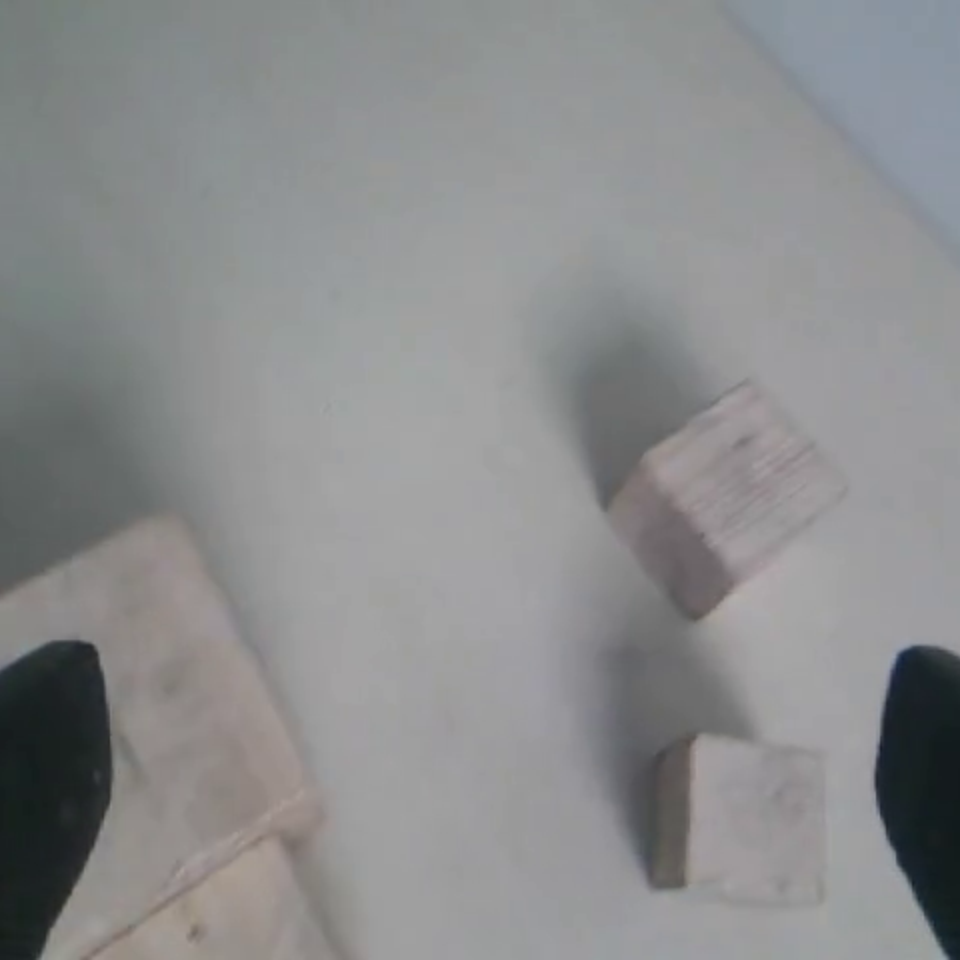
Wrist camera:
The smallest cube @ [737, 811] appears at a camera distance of 277 millimetres.
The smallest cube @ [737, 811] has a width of 54 millimetres.
